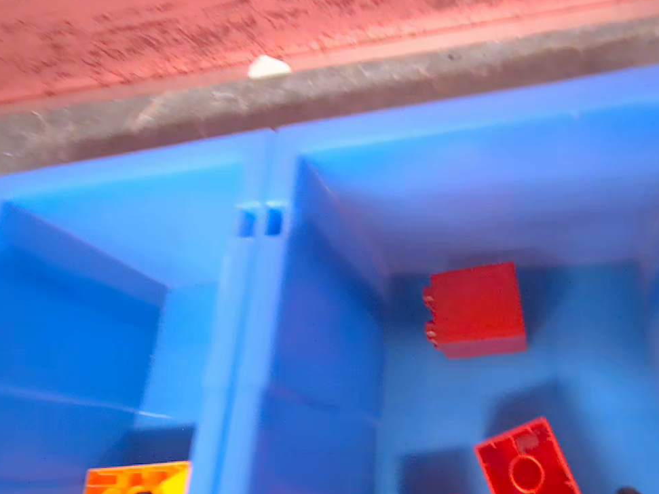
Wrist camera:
**Question:** i need the depth for point column 273, row 113
**Answer:** 345 millimetres

**Question:** What depth does the camera see point column 575, row 20 at?
**Answer:** 282 millimetres

**Question:** What's the distance from my viewpoint to point column 27, row 370?
**Answer:** 229 millimetres

**Question:** If I'm looking through this camera, how far away is point column 644, row 375?
**Answer:** 185 millimetres

**Question:** Which of the two, point column 572, row 60 or point column 642, row 437, is further from the camera?
**Answer:** point column 572, row 60

**Question:** Distance of point column 644, row 375 relative to point column 575, row 20?
**Answer:** 213 millimetres

**Question:** Point column 243, row 357 — depth?
**Answer:** 143 millimetres

